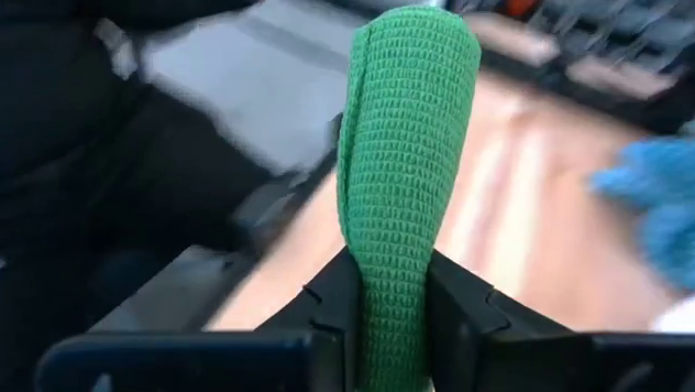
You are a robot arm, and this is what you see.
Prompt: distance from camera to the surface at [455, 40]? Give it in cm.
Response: approximately 9.0 centimeters

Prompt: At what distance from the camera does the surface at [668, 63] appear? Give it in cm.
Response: approximately 54.7 centimeters

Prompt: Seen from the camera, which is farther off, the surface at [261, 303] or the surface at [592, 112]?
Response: the surface at [592, 112]

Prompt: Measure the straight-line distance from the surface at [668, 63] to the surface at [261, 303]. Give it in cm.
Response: approximately 69.0 centimeters

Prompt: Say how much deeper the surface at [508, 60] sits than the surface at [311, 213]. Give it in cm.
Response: approximately 18.8 centimeters

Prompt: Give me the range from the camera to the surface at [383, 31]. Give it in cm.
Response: approximately 9.1 centimeters

